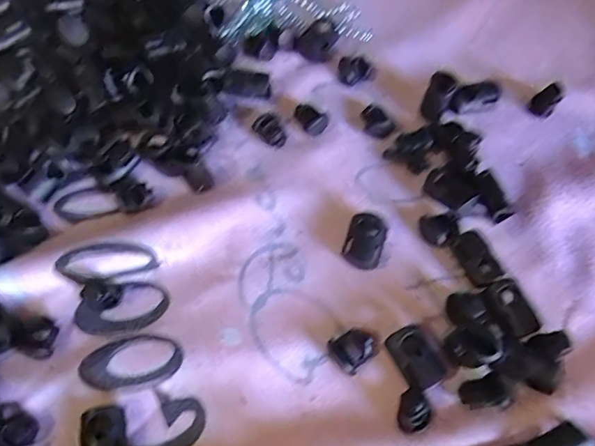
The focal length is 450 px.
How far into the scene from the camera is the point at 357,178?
18.3 cm

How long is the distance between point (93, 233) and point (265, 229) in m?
0.067

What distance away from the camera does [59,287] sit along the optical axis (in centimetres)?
16.5

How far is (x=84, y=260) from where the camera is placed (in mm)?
164

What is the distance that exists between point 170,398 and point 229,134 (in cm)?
10.6

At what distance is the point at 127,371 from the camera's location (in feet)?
0.500

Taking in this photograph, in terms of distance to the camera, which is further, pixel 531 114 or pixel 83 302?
pixel 531 114

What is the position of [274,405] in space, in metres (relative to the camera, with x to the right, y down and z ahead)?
(-0.008, 0.061, 0.149)

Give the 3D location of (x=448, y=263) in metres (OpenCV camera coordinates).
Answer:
(0.057, 0.015, 0.170)

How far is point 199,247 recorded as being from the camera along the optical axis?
17.0cm

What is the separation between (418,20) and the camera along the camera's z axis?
0.709ft

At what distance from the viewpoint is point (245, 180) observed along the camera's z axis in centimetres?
18.1

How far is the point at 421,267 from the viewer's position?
169 mm

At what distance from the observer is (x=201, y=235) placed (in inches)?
6.73

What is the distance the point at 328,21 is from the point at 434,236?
116mm

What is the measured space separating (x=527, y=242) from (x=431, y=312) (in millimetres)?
48

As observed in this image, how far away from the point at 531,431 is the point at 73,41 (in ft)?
0.751

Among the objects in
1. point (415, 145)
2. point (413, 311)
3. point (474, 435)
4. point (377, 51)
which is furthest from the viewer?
point (377, 51)

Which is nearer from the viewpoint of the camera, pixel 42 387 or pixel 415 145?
pixel 42 387

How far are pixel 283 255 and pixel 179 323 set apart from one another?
1.78 inches

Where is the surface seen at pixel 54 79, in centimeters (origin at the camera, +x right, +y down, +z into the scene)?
(-10.1, -6.0, 18.4)

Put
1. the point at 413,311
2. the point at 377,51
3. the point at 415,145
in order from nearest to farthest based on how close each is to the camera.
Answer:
the point at 413,311, the point at 415,145, the point at 377,51
